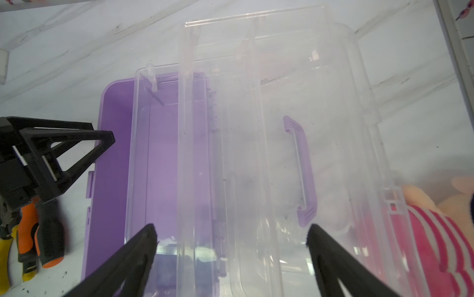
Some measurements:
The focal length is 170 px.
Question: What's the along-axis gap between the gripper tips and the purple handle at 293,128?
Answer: 7.2 in

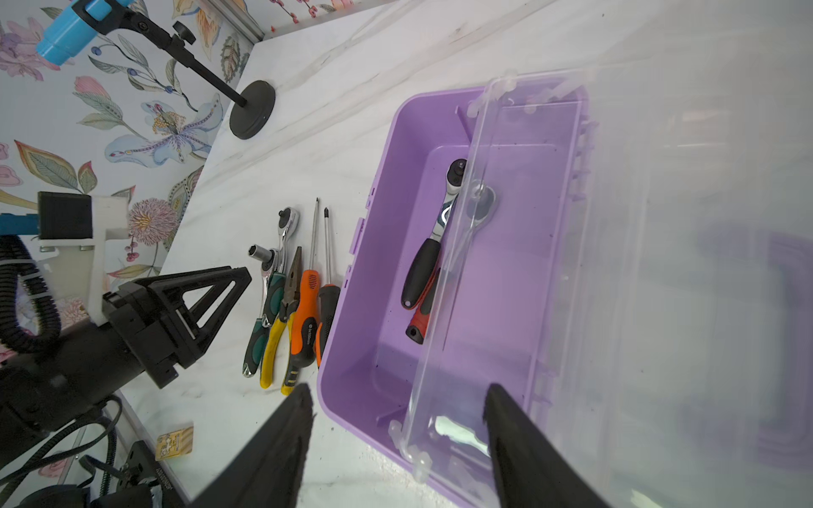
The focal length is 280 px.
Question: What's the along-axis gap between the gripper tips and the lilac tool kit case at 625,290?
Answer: 4.2 in

